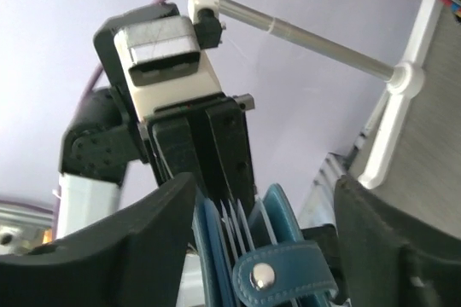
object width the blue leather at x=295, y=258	2.3 cm.
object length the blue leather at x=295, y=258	4.0 cm.
